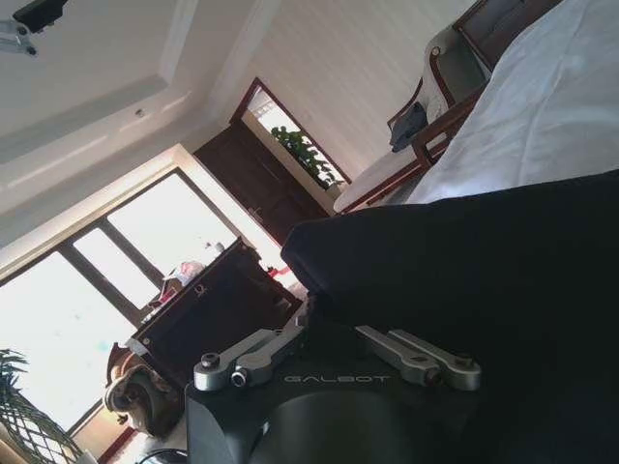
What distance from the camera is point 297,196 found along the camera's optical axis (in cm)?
518.9

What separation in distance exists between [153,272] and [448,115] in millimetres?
4342

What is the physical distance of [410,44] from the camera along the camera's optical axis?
11.050 feet

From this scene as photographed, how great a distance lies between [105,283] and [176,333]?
7.417ft

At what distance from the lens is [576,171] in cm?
34.2

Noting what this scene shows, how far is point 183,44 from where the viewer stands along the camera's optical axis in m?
3.502

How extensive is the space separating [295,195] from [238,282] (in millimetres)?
2105

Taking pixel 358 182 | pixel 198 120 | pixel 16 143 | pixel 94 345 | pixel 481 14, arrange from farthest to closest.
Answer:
pixel 198 120, pixel 94 345, pixel 358 182, pixel 16 143, pixel 481 14

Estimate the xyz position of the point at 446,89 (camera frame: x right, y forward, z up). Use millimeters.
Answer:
(1012, 2705, 1045)

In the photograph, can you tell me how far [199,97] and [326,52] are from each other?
5.954ft

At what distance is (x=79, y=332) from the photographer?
4.304 meters

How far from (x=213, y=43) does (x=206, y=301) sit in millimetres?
2668

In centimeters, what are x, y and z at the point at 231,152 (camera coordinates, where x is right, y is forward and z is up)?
(-97.1, 499.8, 109.0)

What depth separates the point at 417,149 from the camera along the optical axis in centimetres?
174.7

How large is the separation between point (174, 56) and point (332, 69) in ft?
5.147

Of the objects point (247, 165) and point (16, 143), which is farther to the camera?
point (247, 165)

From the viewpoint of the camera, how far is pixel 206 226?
5.385 m

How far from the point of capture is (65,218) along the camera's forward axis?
13.280 feet

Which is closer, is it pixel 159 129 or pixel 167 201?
pixel 159 129

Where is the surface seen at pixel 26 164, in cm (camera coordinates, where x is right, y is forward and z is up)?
(-236.3, 318.1, 59.4)

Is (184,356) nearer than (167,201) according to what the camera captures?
Yes

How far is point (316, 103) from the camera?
4.263 metres

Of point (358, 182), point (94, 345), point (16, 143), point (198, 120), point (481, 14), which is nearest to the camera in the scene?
point (481, 14)
